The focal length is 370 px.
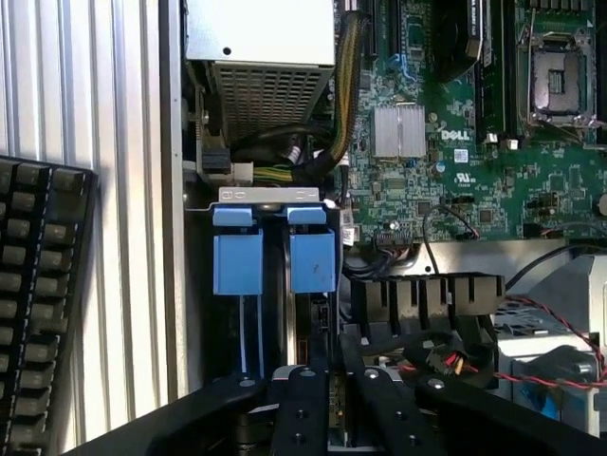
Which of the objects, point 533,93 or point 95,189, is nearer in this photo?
point 95,189

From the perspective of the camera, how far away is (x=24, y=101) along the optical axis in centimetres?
29.8

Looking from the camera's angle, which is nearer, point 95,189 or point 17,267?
point 17,267

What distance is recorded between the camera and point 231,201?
0.164 m

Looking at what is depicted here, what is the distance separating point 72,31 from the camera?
11.94 inches

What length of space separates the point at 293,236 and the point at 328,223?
2.0cm

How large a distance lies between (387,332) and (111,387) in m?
0.238

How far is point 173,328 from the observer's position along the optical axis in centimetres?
14.8

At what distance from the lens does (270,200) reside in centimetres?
16.7

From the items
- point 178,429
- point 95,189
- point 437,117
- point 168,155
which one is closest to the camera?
point 178,429

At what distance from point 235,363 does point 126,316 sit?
162mm

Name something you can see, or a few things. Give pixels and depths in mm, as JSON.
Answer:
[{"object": "disk", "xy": [313, 264], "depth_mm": 169}]

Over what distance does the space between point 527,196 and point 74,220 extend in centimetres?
38.4

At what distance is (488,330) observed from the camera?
0.248 meters

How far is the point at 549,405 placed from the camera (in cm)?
20.5

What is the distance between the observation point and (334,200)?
256mm

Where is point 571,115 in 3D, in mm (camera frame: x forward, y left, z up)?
(341, -248, 108)

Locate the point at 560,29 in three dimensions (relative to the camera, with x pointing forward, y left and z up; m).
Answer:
(0.341, -0.237, 0.186)
